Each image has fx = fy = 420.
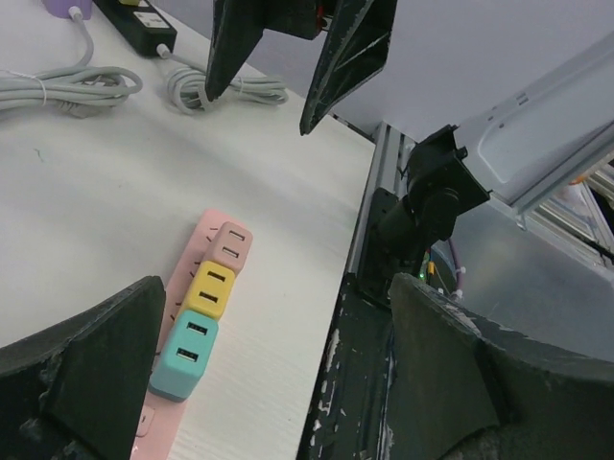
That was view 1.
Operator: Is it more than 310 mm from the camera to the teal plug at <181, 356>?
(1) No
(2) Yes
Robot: 1
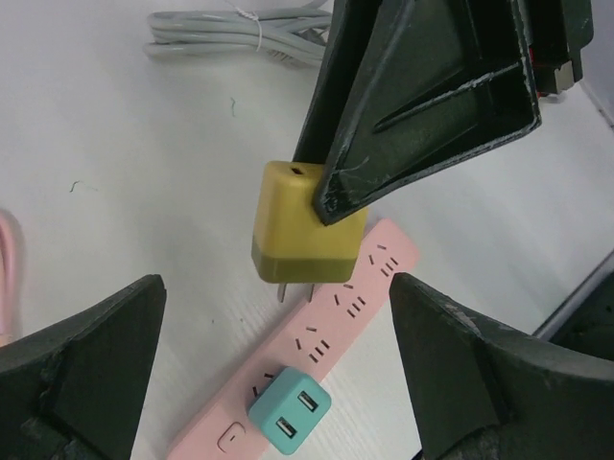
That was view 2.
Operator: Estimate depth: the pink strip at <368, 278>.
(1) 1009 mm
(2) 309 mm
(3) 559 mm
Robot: 2
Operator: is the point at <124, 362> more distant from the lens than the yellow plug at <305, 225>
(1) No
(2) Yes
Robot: 1
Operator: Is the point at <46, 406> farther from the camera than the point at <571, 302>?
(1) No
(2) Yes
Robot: 1
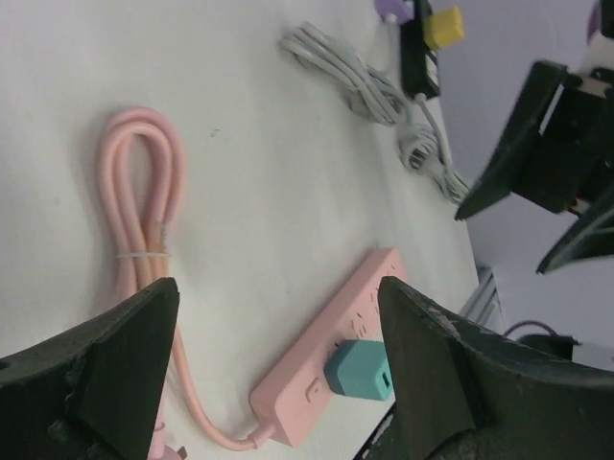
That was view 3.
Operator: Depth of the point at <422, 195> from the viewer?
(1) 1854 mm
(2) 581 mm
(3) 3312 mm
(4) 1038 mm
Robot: 2
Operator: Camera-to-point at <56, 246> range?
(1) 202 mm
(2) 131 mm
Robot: 1
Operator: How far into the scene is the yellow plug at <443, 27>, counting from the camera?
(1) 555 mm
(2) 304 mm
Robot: 1
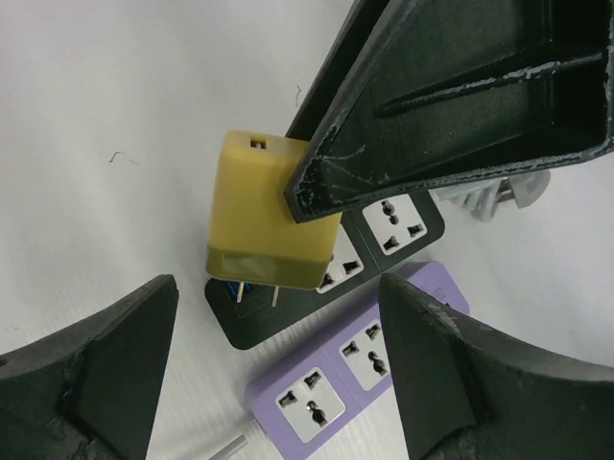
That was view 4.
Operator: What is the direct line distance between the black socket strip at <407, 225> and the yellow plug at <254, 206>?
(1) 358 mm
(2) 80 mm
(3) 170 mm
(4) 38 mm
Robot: 3
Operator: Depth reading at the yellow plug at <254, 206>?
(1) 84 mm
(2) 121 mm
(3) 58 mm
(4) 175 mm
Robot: 2
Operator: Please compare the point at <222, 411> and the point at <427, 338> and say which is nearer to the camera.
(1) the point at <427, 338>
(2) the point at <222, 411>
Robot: 1
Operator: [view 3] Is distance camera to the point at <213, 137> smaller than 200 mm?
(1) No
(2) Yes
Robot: 1
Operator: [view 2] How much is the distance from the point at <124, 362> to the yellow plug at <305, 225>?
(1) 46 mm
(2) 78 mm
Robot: 2
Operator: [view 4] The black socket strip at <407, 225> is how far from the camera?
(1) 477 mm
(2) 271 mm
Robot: 2
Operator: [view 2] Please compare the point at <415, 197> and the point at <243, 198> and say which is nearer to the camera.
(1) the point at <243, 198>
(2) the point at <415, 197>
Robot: 1
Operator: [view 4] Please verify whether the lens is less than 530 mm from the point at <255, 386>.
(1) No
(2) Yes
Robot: 2
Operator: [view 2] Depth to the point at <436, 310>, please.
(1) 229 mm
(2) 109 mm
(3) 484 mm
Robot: 2
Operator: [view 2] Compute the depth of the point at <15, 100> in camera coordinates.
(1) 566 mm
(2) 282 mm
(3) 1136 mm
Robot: 2
